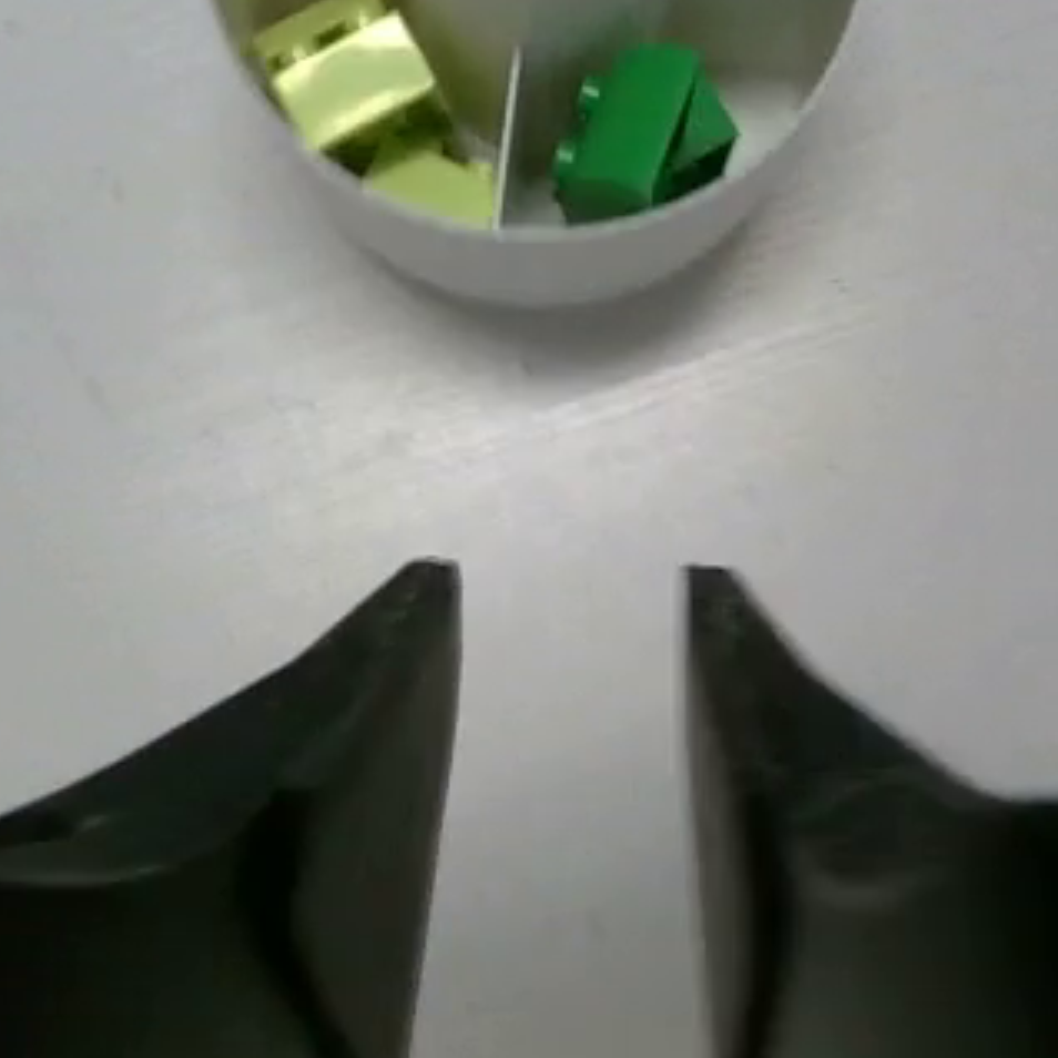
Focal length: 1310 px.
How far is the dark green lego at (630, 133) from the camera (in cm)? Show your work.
Real span ≈ 2.9 cm
Edge pixels: (603, 78), (664, 200)
Span in the image = sqrt((664 - 603)^2 + (200 - 78)^2) = 136 px
Distance from the camera = focal length * real span / span in the image = 1310 * 2.9 / 136 = 27.9 cm
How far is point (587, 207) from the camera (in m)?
0.284
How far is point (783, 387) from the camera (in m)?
0.365
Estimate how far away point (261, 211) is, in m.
0.367
